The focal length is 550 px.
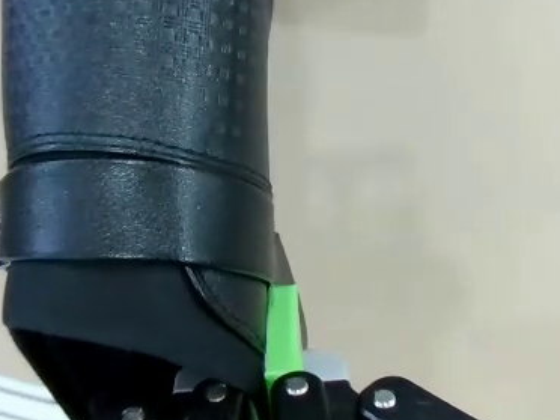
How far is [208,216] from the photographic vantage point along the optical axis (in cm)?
10.9

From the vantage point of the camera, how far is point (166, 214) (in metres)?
0.105

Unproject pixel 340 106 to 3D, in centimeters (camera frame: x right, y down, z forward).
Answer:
(4.1, -6.9, 35.8)

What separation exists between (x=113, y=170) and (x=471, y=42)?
318 millimetres

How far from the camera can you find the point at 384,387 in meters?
0.106

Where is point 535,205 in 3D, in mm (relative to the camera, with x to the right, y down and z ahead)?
(179, -1, 356)

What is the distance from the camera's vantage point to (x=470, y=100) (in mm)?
354

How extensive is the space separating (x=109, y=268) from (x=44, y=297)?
1.5 cm

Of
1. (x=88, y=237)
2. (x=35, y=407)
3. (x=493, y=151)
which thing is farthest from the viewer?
(x=35, y=407)

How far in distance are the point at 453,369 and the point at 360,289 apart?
9.1 centimetres

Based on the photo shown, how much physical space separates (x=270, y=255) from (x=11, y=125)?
0.065m

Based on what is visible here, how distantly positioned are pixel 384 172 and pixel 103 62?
27.6 cm

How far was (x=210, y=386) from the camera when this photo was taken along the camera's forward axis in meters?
0.110

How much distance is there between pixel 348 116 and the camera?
14.09 inches

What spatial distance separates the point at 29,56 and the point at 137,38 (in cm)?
2.6

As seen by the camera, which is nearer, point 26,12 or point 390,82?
point 26,12

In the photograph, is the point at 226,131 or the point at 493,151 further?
the point at 493,151

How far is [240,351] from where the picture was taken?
0.112 meters

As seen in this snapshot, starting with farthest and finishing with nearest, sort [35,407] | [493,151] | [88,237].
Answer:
[35,407], [493,151], [88,237]

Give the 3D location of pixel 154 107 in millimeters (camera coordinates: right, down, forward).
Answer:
(-25, -20, 106)

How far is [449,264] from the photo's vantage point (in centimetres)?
36.0

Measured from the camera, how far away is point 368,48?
355mm

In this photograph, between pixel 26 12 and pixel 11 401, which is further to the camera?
pixel 11 401
